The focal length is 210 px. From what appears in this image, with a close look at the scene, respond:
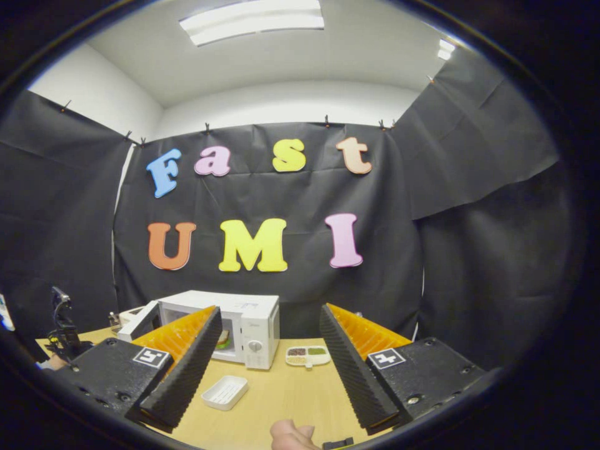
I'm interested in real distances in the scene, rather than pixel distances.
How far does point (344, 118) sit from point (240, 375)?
1731 mm

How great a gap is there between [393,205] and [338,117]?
0.79 meters

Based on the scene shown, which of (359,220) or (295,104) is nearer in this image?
(359,220)

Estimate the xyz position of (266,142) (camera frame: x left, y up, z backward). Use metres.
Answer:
(0.181, 0.560, -1.079)

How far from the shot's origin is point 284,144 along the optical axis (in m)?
1.07

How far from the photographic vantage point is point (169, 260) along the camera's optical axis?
2.940 ft

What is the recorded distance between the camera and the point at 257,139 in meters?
1.08

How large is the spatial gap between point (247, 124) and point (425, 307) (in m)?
1.59

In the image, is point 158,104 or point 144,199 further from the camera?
point 158,104

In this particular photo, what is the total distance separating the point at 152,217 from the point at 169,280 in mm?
425

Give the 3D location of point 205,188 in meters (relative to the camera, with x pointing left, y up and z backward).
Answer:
(0.514, 0.235, -0.998)

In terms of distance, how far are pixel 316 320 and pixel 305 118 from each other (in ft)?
4.53

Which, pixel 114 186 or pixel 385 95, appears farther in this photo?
pixel 385 95

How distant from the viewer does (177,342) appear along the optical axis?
78 millimetres

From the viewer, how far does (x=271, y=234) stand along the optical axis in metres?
0.98

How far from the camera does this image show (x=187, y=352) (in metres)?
0.07

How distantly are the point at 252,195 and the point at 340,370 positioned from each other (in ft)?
3.29

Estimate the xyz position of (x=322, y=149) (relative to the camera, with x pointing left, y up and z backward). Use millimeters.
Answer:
(-143, 497, -1090)

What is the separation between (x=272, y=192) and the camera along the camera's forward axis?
1.02 metres

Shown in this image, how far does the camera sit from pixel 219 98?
144.1cm

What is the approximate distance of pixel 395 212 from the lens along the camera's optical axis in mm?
989
